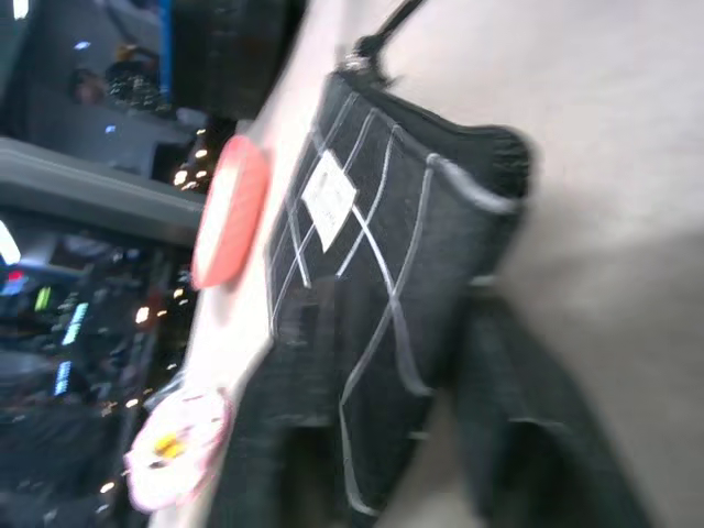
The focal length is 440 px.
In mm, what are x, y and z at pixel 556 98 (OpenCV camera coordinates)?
(51, -42, 109)

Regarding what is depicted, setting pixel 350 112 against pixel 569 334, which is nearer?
pixel 569 334

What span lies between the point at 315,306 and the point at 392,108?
2.60 inches

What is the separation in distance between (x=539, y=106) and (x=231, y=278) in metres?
0.346

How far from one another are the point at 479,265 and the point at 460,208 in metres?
0.010

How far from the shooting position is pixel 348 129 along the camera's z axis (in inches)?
5.92

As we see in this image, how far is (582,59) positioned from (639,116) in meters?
0.025

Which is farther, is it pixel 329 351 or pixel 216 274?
pixel 216 274

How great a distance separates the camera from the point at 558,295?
0.307 feet

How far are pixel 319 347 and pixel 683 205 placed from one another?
69mm

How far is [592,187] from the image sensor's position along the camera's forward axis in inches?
3.67

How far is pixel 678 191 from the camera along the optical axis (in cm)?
7.8

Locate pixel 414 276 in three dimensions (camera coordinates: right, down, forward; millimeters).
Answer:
(11, 2, 83)

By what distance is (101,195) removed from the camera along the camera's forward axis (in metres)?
0.827

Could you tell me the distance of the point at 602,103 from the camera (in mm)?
96

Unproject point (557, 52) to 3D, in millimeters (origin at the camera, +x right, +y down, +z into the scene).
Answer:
(53, -56, 112)

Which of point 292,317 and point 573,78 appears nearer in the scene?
point 292,317

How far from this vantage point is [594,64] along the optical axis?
0.101 meters

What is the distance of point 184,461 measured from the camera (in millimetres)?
317

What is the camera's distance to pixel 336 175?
5.91 inches

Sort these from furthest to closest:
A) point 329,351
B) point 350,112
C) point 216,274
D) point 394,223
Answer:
point 216,274 > point 350,112 > point 394,223 > point 329,351

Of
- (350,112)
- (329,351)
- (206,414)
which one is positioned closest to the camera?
(329,351)
